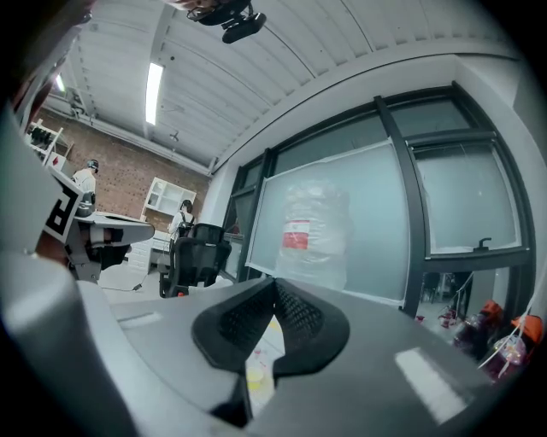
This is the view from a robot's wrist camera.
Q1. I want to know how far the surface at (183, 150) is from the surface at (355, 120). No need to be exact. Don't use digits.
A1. three hundred fifty-seven centimetres

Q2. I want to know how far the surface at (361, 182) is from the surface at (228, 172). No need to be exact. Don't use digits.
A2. two hundred thirty-seven centimetres

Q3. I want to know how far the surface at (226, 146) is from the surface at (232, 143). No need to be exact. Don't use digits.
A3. nineteen centimetres

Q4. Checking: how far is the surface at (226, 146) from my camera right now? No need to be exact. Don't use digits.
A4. two hundred forty-three centimetres

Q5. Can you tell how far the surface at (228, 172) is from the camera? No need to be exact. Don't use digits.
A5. two hundred forty-nine centimetres

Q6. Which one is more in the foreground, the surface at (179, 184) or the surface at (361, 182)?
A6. the surface at (361, 182)

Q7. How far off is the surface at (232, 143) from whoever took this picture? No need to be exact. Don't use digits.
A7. two hundred thirty-four centimetres

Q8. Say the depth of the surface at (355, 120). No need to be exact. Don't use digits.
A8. one hundred twelve centimetres

